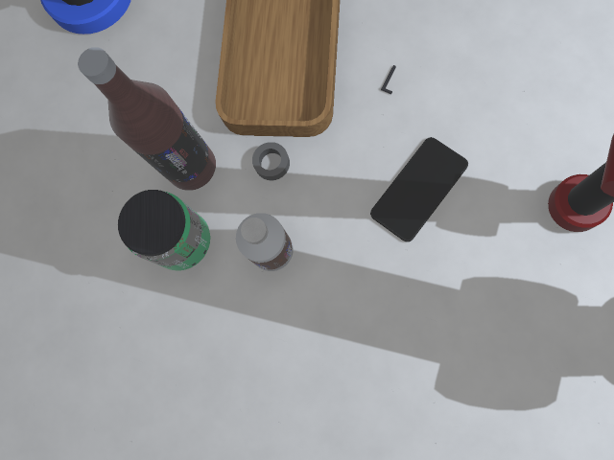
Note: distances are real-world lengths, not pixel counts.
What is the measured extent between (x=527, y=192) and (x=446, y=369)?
0.27 metres

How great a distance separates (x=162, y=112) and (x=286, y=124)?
0.20 meters

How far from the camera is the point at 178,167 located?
714 mm

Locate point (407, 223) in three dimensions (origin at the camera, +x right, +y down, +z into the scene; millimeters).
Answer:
(137, -9, 754)

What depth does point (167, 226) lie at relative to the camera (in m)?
0.67

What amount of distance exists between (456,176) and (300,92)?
0.26 metres

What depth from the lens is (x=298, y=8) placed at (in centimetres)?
84.8

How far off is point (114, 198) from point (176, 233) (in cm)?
20.0

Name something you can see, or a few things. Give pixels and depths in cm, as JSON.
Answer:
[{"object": "phone", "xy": [418, 189], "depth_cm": 76.2}, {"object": "bottle", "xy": [151, 123], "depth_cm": 60.8}, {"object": "jar", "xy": [163, 230], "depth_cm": 67.0}]

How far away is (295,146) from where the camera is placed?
0.80 metres

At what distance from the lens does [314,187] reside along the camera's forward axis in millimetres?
787

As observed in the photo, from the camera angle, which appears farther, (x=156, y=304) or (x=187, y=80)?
(x=187, y=80)

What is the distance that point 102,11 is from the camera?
0.85m

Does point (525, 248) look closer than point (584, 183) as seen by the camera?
No

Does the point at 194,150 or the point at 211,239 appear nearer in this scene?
the point at 194,150

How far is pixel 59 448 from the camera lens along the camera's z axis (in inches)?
29.32

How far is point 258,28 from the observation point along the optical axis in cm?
84.8

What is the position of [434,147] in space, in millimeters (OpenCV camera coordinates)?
(178, -116, 773)
